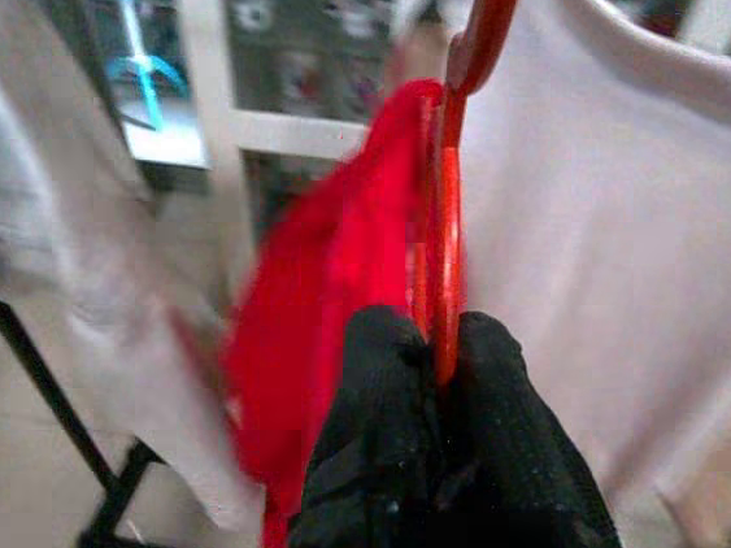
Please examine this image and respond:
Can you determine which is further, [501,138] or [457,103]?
[501,138]

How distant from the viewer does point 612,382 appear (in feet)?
1.087

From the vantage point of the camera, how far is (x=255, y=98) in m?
0.835

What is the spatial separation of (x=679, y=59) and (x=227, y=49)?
27.10 inches

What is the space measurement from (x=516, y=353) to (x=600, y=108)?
24.5cm

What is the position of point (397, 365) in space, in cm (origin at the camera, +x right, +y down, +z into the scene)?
(0.4, 1.2, 7.2)

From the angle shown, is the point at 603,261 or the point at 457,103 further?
the point at 603,261

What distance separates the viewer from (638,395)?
0.320 metres

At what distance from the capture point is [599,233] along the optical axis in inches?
11.91

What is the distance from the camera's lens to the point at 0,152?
0.813ft

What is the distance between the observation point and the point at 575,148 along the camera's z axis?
29.7 cm

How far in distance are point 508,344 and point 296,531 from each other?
3.9 cm

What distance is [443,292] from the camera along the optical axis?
3.14 inches

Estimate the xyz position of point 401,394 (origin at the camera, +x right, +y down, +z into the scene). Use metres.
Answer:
(0.005, 0.015, 0.067)

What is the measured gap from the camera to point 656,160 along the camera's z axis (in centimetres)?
26.2

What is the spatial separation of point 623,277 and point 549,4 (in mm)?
156

